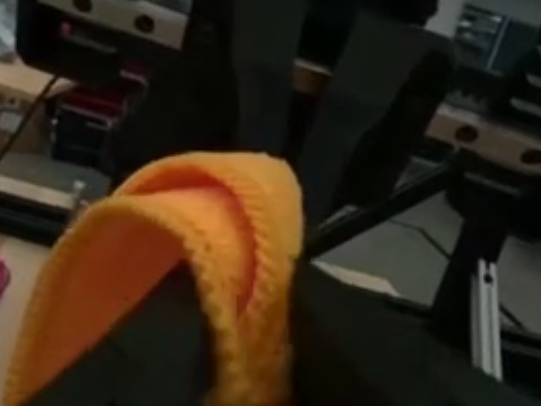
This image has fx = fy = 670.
Q: Length of the straight line joining point column 323, row 5 and point column 153, row 330 (centimetres)?
A: 14.4cm
Q: camera distance: point column 83, row 392 less than point column 323, row 5? Write 1 for yes and 0 for no.
A: 1
Q: Point column 85, row 275 — depth (centimetres)?
A: 10.8cm
Q: Tell me how far into the scene point column 153, row 330 sits, measured from the camera. Use centimetres.
A: 7.6cm
Q: How far away does point column 463, row 159 sit from the point where this was shot (centimetres)?
A: 22.3cm
Q: Depth reading at point column 463, row 75 (centimetres)?
A: 20.2cm
Q: Looking at this photo, what's the depth of point column 188, row 19 (centimetres)?
A: 18.5cm
Q: Using depth, how far is point column 188, row 19 from point column 463, row 75 (centimetres)?
A: 8.2cm
